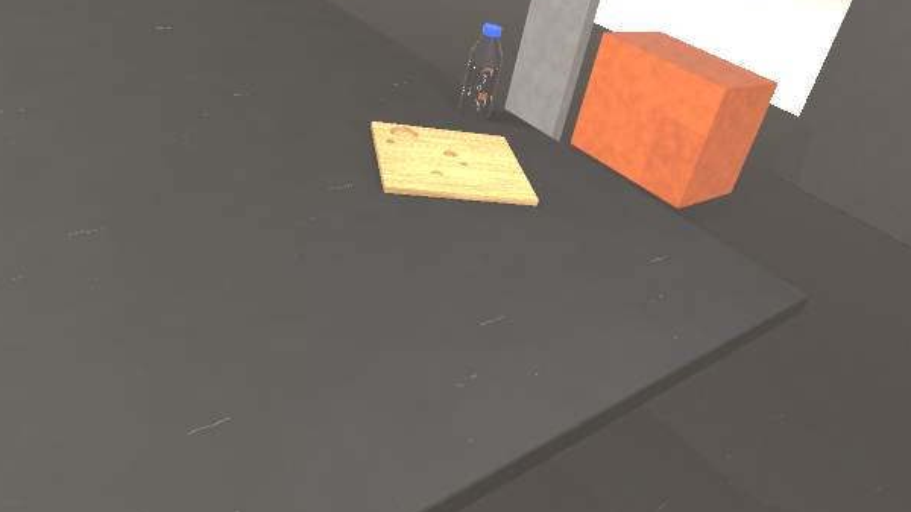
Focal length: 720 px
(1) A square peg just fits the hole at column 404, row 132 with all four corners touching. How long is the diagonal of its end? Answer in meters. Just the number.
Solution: 0.045
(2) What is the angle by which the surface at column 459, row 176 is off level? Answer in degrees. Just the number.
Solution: 0
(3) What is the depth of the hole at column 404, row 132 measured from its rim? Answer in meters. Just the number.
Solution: 0.008
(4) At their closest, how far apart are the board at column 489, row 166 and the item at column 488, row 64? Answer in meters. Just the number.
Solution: 0.087
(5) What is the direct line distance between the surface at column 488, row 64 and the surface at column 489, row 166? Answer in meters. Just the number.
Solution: 0.224
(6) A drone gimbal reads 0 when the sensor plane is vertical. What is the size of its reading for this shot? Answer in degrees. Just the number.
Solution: 32
